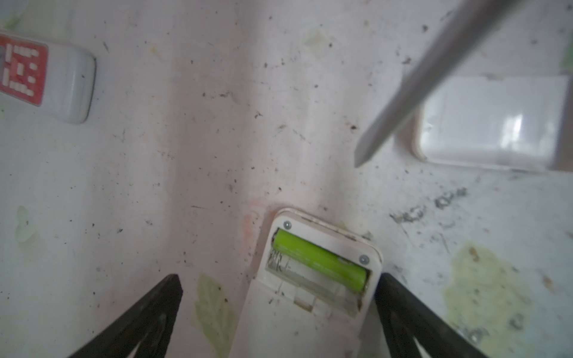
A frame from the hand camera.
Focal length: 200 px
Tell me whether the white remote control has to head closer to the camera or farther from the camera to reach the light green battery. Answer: Closer
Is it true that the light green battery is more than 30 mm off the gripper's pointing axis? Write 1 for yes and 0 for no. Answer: 0
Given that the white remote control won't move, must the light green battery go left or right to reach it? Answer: Left
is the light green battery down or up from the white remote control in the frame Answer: Down
